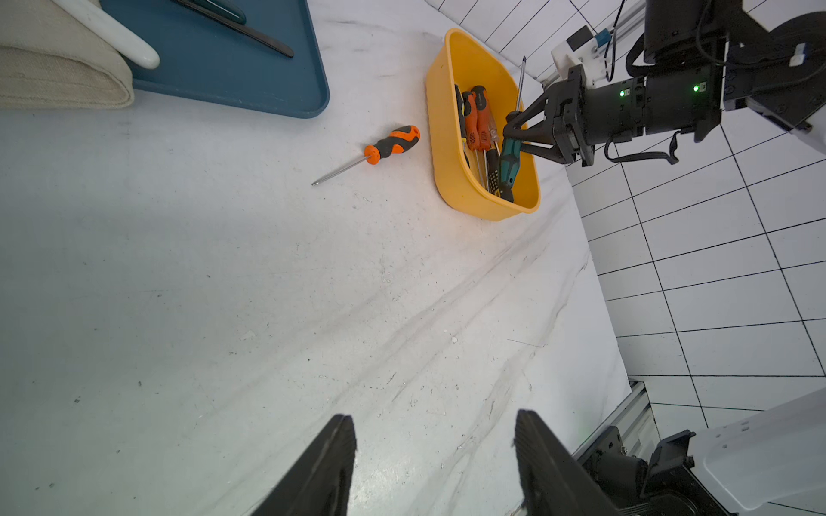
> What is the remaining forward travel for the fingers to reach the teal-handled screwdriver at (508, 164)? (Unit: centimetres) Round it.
33
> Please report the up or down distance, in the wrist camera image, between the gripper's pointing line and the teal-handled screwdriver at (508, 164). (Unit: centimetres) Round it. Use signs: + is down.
-2
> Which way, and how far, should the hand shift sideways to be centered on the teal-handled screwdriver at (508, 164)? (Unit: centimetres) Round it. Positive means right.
11
